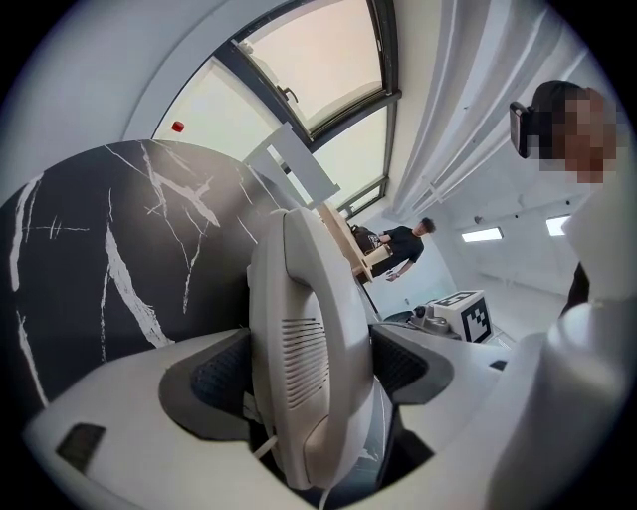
[request] Estimate how far the surface at (285, 320) lies from the handset located at (304, 329) in the physical scene. In cm, please.
[reply] 1.5
[request] From the camera, how far is the handset located at (304, 329) in cm?
[reply] 8.7
[request] Is the surface at (245, 277) more in the foreground than the surface at (197, 297)?
[reply] No
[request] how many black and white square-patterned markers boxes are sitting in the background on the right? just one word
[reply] one
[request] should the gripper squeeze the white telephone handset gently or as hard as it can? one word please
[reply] gently
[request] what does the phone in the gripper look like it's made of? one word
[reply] plastic
[request] Which one is deeper in the image, the surface at (285, 320) or the surface at (370, 222)?
[reply] surface at (370, 222)
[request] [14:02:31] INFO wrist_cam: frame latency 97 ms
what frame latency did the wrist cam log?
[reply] 97 ms
